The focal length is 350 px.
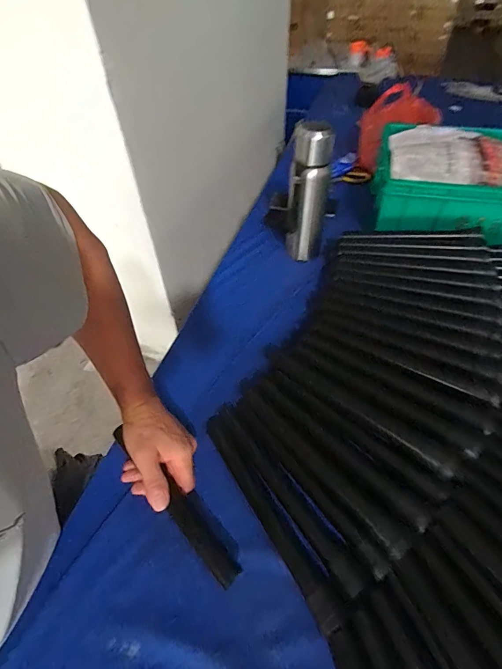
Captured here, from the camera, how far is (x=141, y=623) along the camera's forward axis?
13.83 inches

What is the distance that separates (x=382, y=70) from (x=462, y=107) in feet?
1.397

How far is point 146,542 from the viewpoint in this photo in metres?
0.400

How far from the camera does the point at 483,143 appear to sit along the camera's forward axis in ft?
2.335

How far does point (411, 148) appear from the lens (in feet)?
2.366

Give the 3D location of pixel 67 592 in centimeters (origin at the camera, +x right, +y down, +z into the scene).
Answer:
(-19.2, 27.0, 36.4)

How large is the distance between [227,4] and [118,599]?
1587 mm

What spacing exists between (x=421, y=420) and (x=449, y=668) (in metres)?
0.224

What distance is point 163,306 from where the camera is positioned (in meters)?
1.148

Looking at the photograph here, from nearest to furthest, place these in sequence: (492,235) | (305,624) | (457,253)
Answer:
(305,624), (457,253), (492,235)

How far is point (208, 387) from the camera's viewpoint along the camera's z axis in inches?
20.68

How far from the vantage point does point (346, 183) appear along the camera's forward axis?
0.926 meters

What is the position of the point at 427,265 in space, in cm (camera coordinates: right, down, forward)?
(30.6, -12.0, 60.2)

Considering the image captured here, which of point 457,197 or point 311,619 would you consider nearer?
point 311,619

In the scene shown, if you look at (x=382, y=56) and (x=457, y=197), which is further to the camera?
(x=382, y=56)

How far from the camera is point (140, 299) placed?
110.8 cm

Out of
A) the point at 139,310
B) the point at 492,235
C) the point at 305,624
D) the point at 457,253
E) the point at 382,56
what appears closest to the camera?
the point at 305,624

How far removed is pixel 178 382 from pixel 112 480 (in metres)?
0.160

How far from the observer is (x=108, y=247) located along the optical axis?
0.979 meters

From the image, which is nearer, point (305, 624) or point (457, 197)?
point (305, 624)

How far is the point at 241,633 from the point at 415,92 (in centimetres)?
122.7

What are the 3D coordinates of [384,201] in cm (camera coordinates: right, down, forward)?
(26.2, -26.0, 68.2)

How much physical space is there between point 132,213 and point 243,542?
0.835 meters
